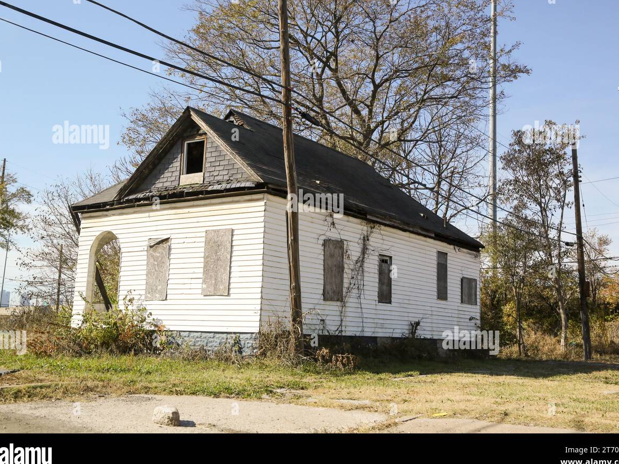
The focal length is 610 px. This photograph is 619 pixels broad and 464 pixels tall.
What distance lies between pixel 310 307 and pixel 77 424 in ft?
31.5

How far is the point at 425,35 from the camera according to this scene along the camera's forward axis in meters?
29.3

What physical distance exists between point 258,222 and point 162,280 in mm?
3499

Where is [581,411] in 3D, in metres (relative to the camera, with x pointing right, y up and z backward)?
(4.01, -2.64, -8.94)

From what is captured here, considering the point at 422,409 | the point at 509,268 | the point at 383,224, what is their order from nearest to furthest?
the point at 422,409 → the point at 383,224 → the point at 509,268

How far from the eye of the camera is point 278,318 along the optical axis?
15.0m

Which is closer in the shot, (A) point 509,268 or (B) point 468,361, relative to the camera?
(B) point 468,361

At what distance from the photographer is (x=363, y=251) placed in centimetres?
1827

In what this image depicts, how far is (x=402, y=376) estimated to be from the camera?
47.6 feet

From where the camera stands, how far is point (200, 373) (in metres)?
12.7

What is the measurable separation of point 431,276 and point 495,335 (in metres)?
7.83

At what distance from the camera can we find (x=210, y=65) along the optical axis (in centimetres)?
2862

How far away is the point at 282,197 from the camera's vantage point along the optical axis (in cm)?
1587

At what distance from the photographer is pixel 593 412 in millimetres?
8846

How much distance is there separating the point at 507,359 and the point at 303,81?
640 inches

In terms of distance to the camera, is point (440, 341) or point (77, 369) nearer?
point (77, 369)

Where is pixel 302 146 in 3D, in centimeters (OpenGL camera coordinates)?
(-26, 299, -2136)

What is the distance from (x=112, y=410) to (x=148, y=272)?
9372 mm

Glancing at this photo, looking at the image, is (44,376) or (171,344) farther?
(171,344)

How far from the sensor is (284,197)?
1591 cm

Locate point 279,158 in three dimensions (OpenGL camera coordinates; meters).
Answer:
(-0.91, 2.20, -18.32)

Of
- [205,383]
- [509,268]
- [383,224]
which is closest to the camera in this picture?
[205,383]

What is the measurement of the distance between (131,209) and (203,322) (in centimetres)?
462
